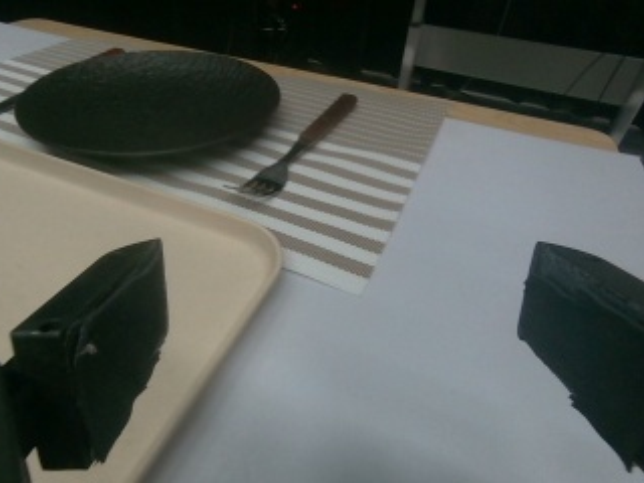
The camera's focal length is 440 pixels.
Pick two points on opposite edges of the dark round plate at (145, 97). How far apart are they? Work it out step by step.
Real size ≈ 20.3 cm
Edge pixels: (15, 104), (278, 104)
Size in the image = 278 − 15 = 263 px
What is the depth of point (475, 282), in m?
0.243
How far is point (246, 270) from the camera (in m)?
0.237
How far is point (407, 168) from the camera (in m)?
0.331
